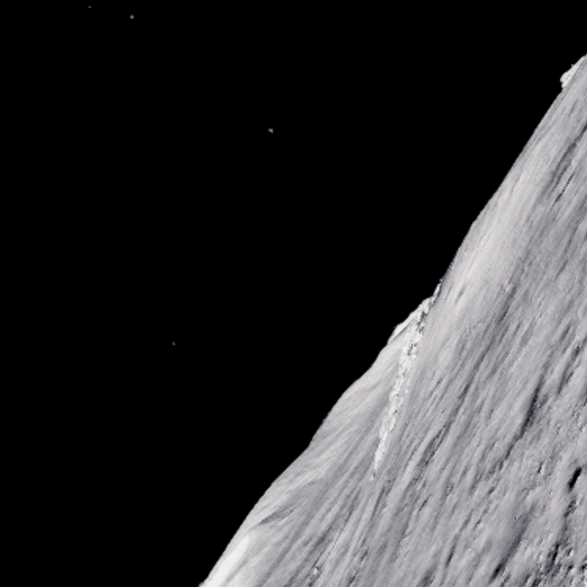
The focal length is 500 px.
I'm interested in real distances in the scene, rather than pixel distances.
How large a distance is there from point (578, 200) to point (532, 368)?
18.1ft

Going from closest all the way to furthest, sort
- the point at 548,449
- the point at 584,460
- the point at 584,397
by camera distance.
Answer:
the point at 584,460
the point at 584,397
the point at 548,449

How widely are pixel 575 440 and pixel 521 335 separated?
5.47 m

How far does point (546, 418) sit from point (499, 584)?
94.3 inches

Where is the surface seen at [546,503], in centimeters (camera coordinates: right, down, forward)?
(330, 265, 636)

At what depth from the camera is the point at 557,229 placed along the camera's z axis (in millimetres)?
12771

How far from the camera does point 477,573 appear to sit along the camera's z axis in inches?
300

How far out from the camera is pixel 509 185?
23.0 metres

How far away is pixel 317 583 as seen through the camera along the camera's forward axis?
30589mm

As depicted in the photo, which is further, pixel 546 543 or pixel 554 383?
pixel 554 383

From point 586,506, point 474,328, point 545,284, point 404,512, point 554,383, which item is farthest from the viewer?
point 474,328

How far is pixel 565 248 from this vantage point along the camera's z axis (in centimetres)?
1110

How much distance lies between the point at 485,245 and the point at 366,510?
527 inches

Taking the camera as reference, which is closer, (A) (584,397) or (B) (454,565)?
(A) (584,397)

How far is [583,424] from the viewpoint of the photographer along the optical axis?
20.6 feet

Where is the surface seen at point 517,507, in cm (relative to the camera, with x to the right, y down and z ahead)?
(330, 305, 723)

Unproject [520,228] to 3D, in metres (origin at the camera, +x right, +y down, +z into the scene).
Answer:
(8.71, -2.51, 17.88)

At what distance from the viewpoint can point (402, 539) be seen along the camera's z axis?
45.5 feet

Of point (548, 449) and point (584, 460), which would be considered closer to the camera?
point (584, 460)

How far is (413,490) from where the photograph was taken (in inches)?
610

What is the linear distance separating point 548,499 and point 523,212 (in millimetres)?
14707

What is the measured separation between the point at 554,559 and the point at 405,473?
12.9 m

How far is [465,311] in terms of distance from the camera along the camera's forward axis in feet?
67.5
